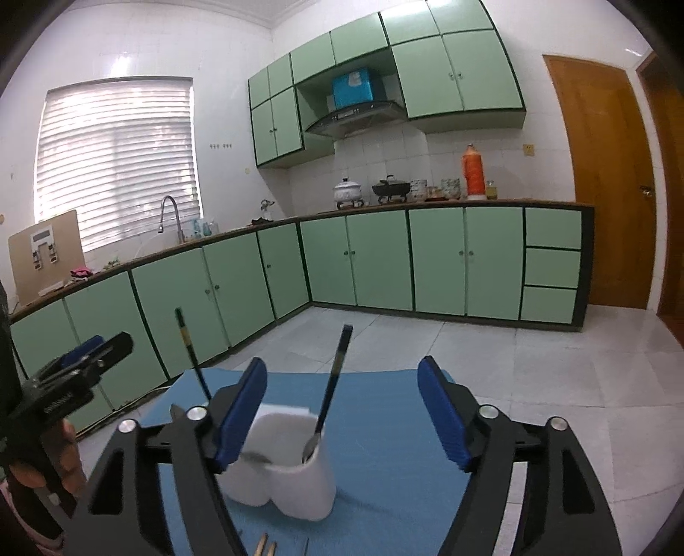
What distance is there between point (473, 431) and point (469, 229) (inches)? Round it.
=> Approx. 59 inches
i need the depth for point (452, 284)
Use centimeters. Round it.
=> Approx. 151 centimeters
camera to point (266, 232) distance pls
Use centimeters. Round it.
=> Approx. 178 centimeters
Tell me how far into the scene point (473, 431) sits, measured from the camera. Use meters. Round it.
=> Approx. 0.07 meters
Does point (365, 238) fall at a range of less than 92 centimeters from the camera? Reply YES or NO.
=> NO
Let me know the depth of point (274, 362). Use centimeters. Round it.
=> Approx. 146 centimeters
